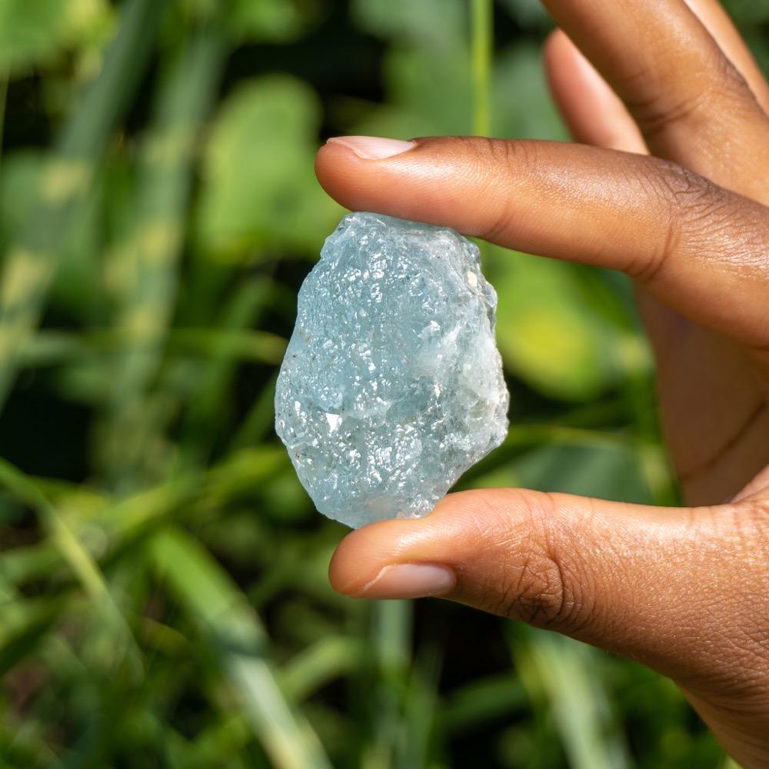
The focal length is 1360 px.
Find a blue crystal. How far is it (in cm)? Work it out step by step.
Position in the image: (391, 370)
Edge pixels: (370, 522), (409, 222)
Size in pixels = √((409 − 370)² + (522 − 222)²) = 303 px
Real size ≈ 4.8 cm
Distance = focal length × real size / size in pixels = 1360 × 4.8 / 303 = 21.5 cm
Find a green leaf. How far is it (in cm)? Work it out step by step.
Position in the image: (264, 174)
Edge pixels: (255, 257), (274, 75)
Size in pixels = √((274 − 255)² + (257 − 75)²) = 183 px
Real size ≈ 5.3 cm
Distance = focal length × real size / size in pixels = 1360 × 5.3 / 183 = 39.4 cm
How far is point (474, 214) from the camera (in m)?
0.21
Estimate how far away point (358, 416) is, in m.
0.21
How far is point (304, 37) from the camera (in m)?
0.42
